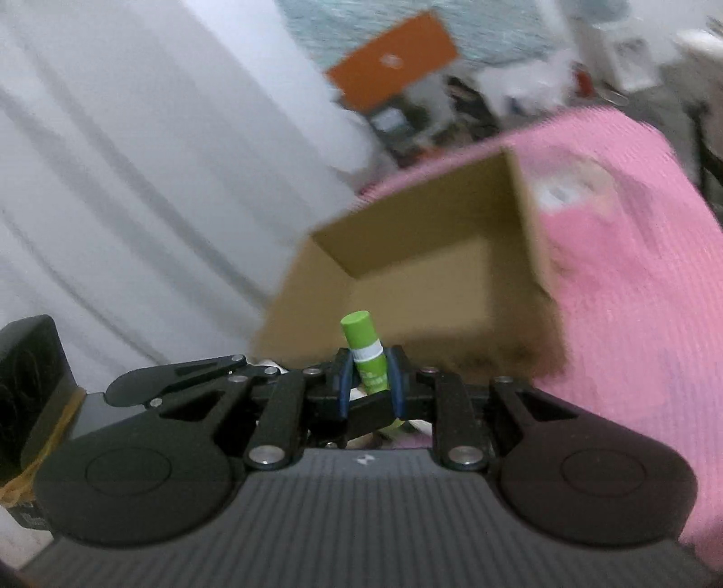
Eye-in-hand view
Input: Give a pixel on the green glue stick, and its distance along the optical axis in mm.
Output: (367, 353), 132 millimetres
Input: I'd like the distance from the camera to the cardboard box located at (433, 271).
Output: 453 millimetres.
